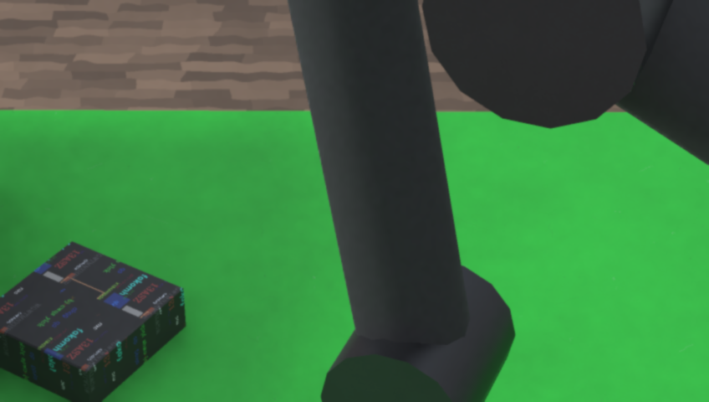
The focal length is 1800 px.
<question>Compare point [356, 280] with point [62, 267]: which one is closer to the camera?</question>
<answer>point [356, 280]</answer>
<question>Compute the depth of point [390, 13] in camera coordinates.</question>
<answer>approx. 61.1 cm</answer>
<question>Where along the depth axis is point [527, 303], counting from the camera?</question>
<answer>approx. 101.9 cm</answer>
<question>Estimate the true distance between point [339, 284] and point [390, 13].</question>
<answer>approx. 43.7 cm</answer>
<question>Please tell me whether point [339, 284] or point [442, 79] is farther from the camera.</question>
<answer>point [442, 79]</answer>
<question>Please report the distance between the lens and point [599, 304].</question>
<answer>approx. 101.8 cm</answer>
